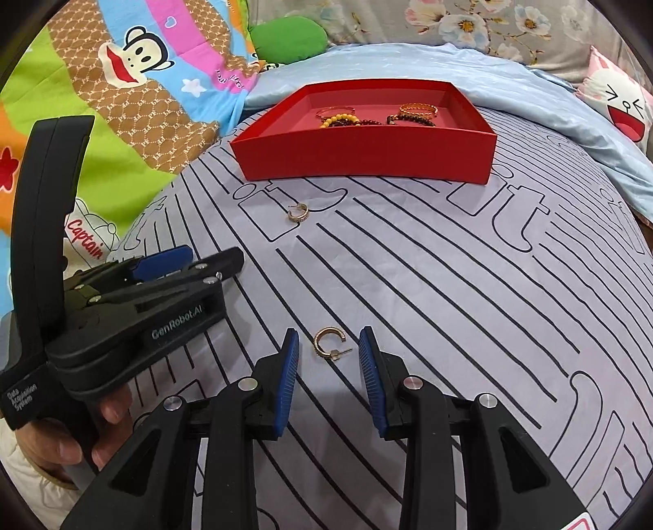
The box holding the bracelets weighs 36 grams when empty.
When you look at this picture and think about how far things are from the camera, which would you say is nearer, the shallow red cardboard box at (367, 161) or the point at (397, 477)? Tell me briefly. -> I'd say the point at (397, 477).
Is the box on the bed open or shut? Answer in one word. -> Open
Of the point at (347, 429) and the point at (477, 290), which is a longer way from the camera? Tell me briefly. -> The point at (477, 290) sits farther back.
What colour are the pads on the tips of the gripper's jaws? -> The pads on the tips are blue.
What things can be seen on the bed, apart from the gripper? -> A box, bracelets, earrings, cushions and bedding
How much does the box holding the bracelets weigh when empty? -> It weighs 36 grams when empty.
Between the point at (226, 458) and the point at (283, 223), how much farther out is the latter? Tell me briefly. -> It's 15.3 centimetres farther away.
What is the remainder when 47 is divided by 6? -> The remainder is 5
